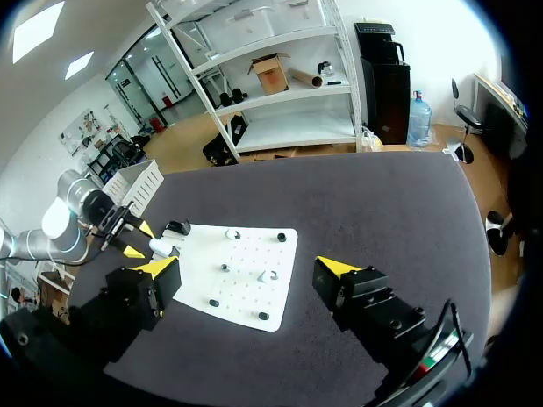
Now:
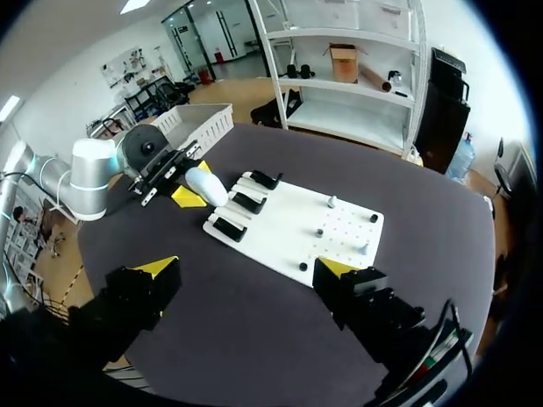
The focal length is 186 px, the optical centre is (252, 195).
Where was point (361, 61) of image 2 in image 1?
[289, 65]
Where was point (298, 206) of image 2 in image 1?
[208, 245]
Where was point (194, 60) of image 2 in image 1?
[142, 111]
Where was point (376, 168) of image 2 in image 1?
[289, 178]
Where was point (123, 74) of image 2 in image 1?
[81, 140]
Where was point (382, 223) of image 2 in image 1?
[296, 238]
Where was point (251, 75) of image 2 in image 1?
[200, 111]
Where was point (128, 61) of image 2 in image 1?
[83, 126]
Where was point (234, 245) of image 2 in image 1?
hidden
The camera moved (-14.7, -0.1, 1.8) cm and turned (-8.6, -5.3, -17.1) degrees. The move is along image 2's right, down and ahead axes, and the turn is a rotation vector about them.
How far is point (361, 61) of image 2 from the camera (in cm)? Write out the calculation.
In image 1: (289, 65)
Lens distortion: too large to triangulate
Depth by eye ≈ 106.6 cm
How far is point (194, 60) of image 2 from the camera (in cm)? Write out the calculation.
In image 1: (142, 111)
Lens distortion: too large to triangulate
Depth by eye ≈ 341.5 cm
